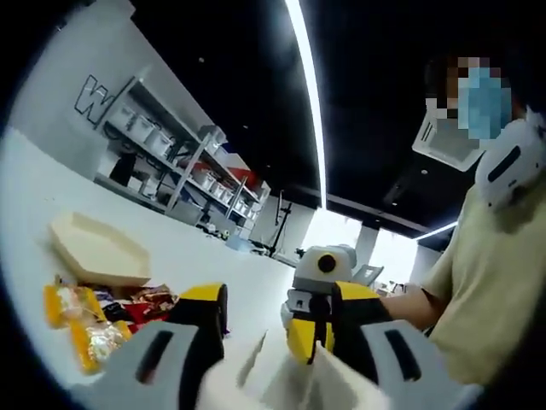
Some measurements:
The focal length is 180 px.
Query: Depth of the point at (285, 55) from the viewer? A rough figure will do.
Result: 156 centimeters
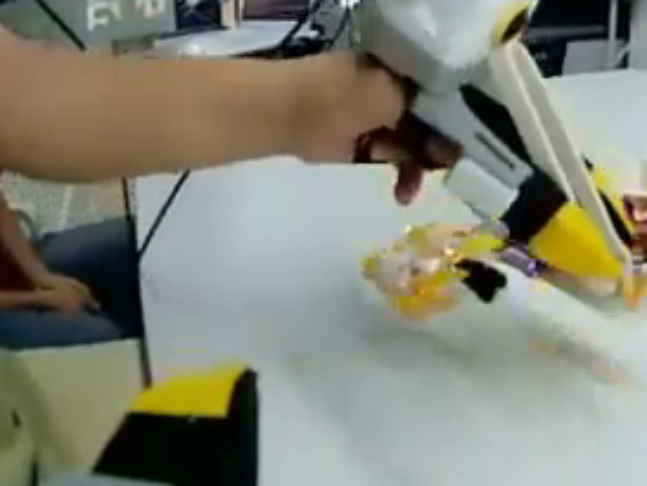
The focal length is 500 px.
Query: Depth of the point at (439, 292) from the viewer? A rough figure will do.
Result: 33 centimeters
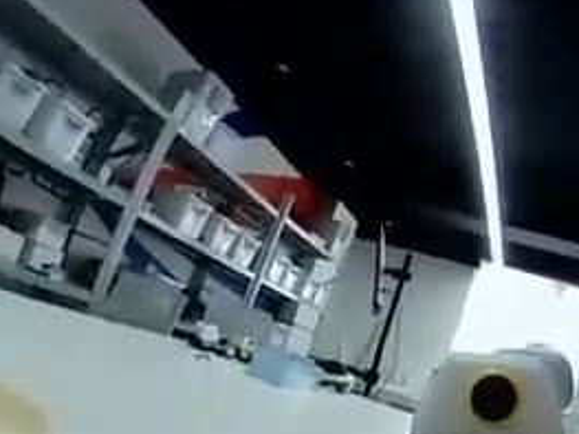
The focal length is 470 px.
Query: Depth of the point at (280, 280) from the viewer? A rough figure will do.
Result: 413 centimeters
